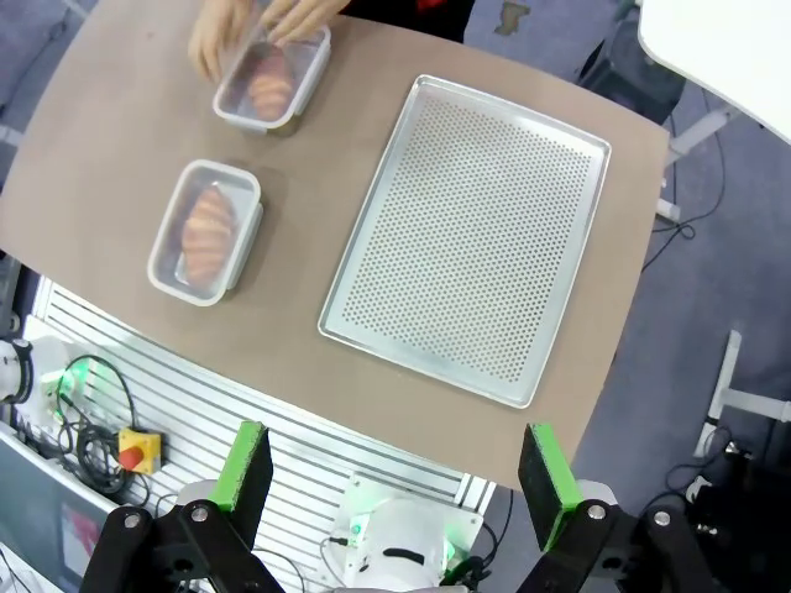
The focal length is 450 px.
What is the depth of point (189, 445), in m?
0.758
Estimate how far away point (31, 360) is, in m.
0.660
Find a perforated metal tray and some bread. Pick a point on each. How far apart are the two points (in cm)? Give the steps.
Perforated metal tray: at (451, 289), depth ≈ 59.9 cm
Bread: at (210, 227), depth ≈ 58.7 cm
Difference in the image plane ≈ 34.6 cm
Depth difference = 59.9 − 58.7 = 1.2 cm
Total distance = √(difference in the image plane² + depth difference²) = √(34.6² + 1.2²) = 34.6 cm
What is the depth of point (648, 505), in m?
1.407
